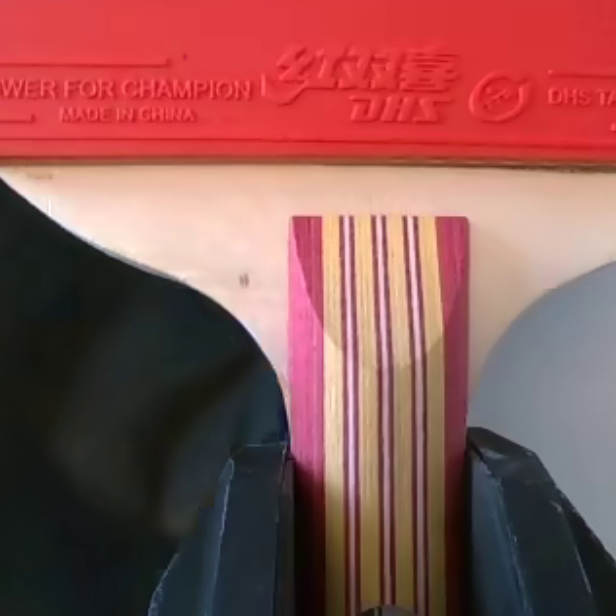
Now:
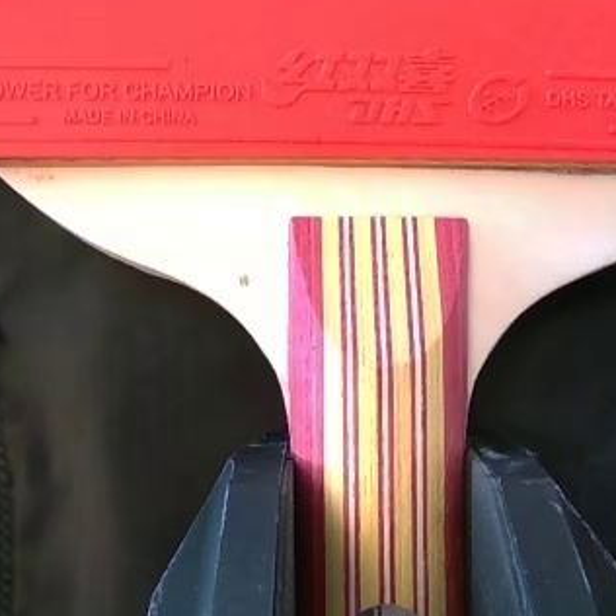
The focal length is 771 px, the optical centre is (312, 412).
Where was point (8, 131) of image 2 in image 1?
moved
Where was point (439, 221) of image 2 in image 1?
moved
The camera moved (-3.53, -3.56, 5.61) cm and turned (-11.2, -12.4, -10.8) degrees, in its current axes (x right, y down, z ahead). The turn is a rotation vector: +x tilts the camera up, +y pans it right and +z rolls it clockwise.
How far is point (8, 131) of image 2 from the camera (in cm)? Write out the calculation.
Match in image 1: it moved, so can't triangulate
Depth by eye ≈ 9.7 cm
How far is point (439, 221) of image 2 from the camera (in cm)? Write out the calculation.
Match in image 1: it moved, so can't triangulate
Depth by eye ≈ 9.6 cm
